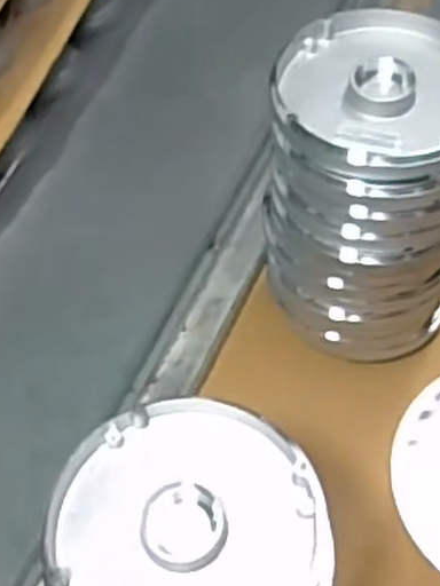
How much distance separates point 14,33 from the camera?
0.80 m

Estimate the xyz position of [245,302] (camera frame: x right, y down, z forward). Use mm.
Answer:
(22, 8, 763)

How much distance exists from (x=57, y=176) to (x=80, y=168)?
0.075 feet

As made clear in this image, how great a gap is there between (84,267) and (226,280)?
12.9 centimetres

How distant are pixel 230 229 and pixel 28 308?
0.19 metres

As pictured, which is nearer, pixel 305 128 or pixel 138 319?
pixel 305 128

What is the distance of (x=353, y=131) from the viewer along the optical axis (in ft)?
1.83

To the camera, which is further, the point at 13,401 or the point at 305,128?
the point at 13,401

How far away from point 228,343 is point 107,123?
0.26 metres

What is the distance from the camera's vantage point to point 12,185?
82.4 centimetres

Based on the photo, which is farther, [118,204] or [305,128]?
[118,204]

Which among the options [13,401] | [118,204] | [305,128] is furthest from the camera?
[118,204]

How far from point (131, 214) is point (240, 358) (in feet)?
0.58

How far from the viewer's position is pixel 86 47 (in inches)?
35.86

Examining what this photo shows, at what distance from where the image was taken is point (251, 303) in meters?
0.76

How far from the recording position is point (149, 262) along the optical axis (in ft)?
2.56

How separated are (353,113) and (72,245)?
1.059ft

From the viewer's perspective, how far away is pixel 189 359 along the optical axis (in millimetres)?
721

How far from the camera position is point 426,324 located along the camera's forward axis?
2.373 ft

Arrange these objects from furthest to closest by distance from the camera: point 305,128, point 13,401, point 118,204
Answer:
point 118,204
point 13,401
point 305,128

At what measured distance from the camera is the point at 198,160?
82.5 cm

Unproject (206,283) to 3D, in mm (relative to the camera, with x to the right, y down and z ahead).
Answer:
(-11, -9, 761)

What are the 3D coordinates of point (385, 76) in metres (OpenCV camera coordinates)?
(0.106, -0.139, 0.563)
